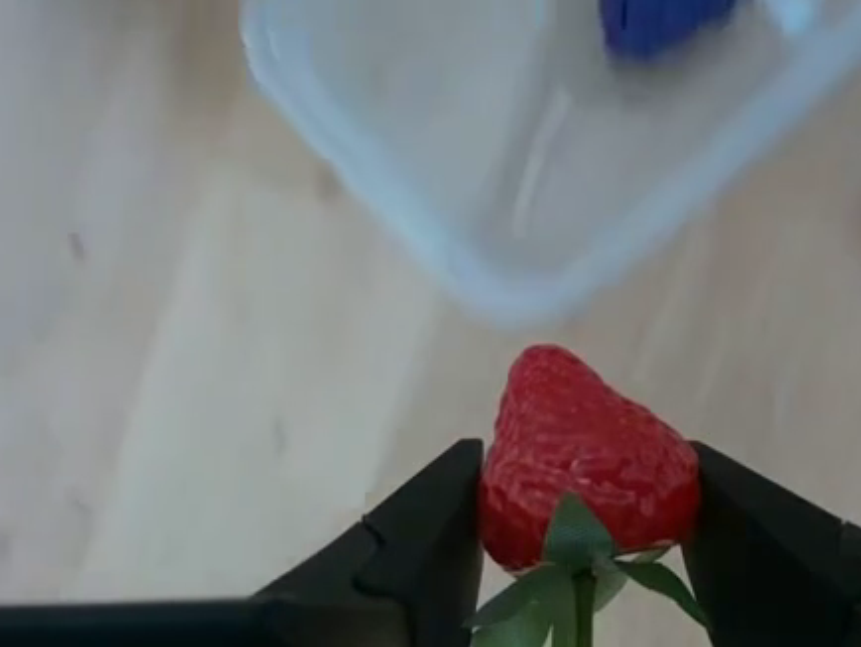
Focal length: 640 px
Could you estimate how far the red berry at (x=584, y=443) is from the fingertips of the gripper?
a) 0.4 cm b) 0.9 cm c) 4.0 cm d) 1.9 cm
d) 1.9 cm
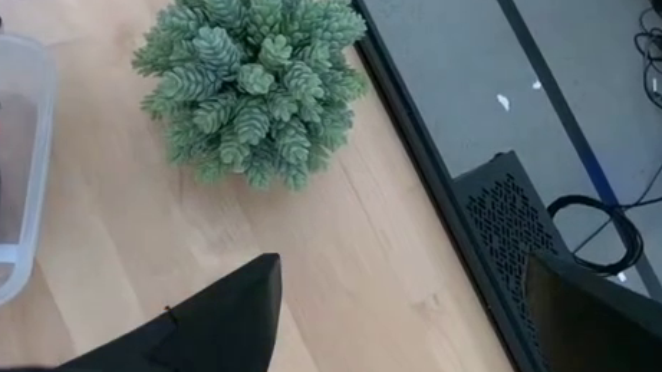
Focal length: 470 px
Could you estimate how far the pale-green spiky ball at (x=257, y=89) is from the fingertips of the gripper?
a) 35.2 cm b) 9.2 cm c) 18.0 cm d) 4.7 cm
c) 18.0 cm
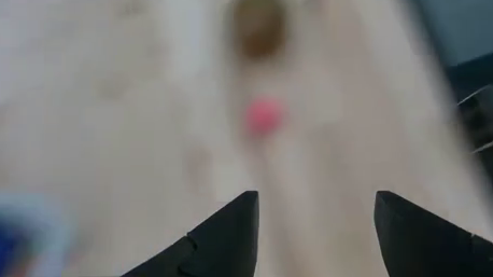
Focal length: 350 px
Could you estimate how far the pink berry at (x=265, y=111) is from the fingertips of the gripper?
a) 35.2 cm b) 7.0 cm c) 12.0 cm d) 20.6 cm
d) 20.6 cm
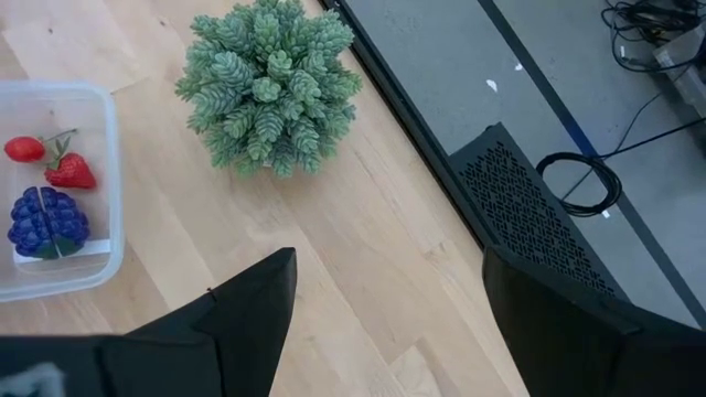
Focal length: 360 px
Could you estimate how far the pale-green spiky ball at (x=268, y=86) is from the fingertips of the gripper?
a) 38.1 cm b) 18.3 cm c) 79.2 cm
b) 18.3 cm
